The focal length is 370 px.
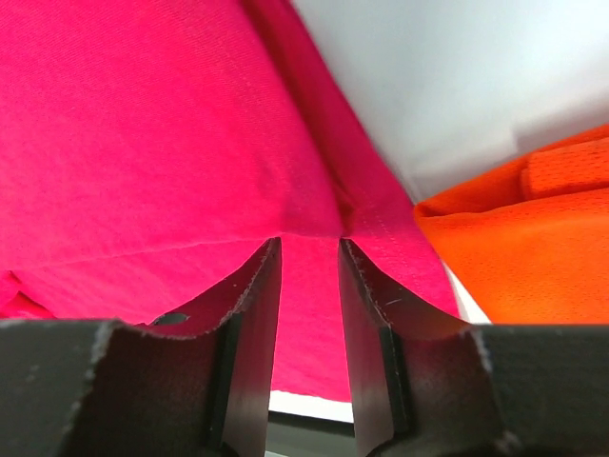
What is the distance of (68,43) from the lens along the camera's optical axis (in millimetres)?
155

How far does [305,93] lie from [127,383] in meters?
0.112

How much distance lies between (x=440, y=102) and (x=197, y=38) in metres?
0.087

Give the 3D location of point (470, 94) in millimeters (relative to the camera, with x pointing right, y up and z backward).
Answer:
(53, 36, -107)

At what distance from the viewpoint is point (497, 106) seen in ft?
0.347

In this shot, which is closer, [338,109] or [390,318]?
[390,318]

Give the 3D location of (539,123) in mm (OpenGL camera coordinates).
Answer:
(72, 27, -104)

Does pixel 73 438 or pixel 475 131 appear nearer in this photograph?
pixel 73 438

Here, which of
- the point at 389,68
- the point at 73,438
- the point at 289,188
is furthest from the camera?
the point at 289,188

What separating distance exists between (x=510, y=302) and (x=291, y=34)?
127mm

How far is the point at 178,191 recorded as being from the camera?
0.617ft

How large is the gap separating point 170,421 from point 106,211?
0.656 feet

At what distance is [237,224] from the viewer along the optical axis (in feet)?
0.592

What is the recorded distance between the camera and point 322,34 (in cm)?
11.3

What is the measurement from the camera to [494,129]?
0.110 metres

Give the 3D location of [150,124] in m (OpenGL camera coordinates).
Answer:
(-0.066, 0.042, -0.168)

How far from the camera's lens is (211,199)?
0.181 metres

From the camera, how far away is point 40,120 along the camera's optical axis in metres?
0.195

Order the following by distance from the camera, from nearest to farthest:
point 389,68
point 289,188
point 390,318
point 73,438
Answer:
1. point 73,438
2. point 390,318
3. point 389,68
4. point 289,188

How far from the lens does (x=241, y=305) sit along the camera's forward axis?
0.087 m

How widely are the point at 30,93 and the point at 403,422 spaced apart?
216 mm

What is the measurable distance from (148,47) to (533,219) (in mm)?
148
